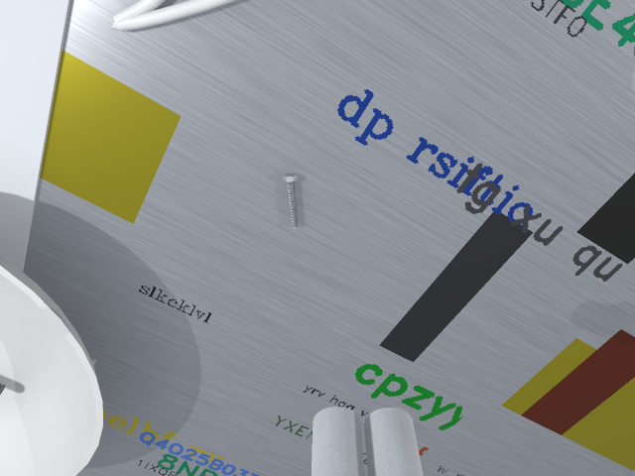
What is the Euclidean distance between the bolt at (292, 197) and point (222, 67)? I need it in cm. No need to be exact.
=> 5
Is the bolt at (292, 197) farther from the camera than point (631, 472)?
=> No
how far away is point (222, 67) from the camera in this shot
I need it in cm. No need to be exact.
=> 16
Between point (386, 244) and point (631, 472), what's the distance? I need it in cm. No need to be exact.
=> 21
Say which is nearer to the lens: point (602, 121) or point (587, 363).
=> point (602, 121)
